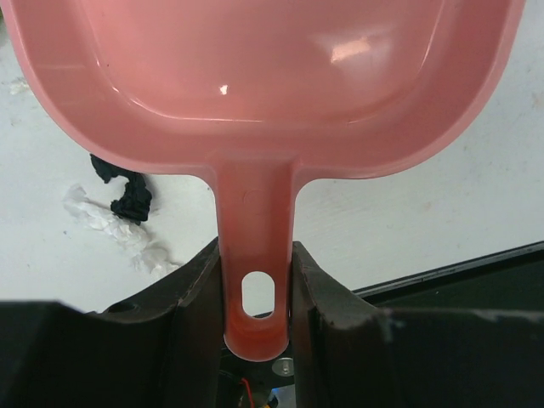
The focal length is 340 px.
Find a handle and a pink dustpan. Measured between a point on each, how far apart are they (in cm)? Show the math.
Handle: pixel (253, 187), depth ≈ 10.8 cm
Pink dustpan: pixel (261, 98), depth ≈ 12.3 cm
Offset in the image plane ≈ 3.4 cm
Depth offset = 12.3 - 10.8 = 1.5 cm
Distance = √(offset in the image plane² + depth offset²) = √(3.4² + 1.5²) = 3.7 cm
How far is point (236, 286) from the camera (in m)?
0.123
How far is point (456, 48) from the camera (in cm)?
10.2
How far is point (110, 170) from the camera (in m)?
0.256
